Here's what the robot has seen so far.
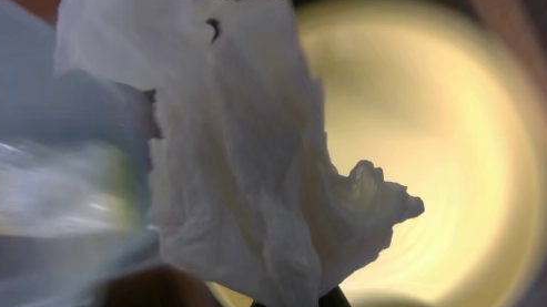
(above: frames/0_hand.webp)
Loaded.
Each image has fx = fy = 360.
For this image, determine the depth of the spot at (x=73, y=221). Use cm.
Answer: about 21.7 cm
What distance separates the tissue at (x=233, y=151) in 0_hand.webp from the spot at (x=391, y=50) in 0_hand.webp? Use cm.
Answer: about 14.1 cm
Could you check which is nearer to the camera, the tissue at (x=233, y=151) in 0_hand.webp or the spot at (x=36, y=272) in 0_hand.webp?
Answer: the tissue at (x=233, y=151) in 0_hand.webp
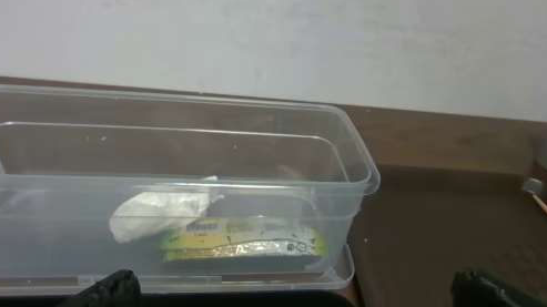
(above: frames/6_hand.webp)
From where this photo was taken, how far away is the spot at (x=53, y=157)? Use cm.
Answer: about 35.8 cm
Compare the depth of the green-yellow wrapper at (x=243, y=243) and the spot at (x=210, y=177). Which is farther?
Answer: the spot at (x=210, y=177)
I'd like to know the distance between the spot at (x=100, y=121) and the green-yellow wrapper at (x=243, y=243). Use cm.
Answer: about 18.0 cm
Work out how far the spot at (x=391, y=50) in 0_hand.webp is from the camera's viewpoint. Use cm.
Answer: about 19.5 cm
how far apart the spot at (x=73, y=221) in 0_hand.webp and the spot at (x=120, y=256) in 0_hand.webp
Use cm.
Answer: about 3.4 cm
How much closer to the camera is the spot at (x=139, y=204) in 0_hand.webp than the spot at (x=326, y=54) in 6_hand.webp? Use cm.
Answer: 36.9 cm
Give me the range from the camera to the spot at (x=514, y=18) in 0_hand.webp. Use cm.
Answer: about 19.3 cm
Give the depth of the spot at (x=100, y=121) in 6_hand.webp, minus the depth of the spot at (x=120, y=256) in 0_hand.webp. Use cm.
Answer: 12.1 cm
